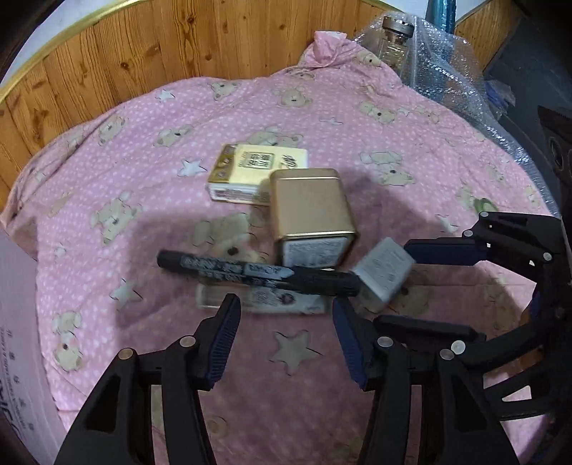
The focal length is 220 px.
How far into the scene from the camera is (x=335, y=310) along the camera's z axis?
11.3 cm

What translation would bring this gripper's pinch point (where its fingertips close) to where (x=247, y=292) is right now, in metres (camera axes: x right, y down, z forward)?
(-0.024, -0.003, 0.003)

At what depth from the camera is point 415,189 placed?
0.192 meters

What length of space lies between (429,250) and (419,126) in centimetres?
25.6

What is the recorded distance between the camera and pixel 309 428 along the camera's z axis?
94 millimetres

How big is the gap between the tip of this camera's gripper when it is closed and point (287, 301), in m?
0.002

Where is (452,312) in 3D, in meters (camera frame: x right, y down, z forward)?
(0.131, 0.055, 0.129)

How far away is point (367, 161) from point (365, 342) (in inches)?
7.41

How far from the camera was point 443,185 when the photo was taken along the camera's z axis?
19.9 cm

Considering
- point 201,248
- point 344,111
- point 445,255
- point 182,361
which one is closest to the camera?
point 182,361

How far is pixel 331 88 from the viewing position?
300 millimetres

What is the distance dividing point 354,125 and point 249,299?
243 mm

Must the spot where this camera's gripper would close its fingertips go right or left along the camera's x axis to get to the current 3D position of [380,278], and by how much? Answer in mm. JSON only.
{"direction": "right", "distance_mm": 58}

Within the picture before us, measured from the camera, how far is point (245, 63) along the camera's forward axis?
0.958ft

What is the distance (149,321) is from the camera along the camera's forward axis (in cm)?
12.1

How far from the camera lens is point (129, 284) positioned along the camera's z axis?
13.3 centimetres

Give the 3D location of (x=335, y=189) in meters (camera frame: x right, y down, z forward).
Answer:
(0.029, -0.032, 0.127)

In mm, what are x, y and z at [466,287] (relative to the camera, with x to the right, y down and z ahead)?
(157, 39, 140)

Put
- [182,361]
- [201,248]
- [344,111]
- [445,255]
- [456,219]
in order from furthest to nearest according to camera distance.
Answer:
1. [344,111]
2. [456,219]
3. [201,248]
4. [445,255]
5. [182,361]

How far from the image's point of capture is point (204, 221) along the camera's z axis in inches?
6.42

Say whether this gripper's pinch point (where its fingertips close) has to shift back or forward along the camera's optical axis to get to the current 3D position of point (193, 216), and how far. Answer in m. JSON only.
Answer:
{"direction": "forward", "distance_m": 0.034}

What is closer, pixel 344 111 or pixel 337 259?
pixel 337 259

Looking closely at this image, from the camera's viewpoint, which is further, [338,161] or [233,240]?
[338,161]

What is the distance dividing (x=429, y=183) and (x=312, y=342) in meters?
0.204

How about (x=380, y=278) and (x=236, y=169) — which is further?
(x=236, y=169)

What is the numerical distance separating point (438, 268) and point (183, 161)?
0.843ft

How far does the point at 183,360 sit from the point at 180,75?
387 millimetres
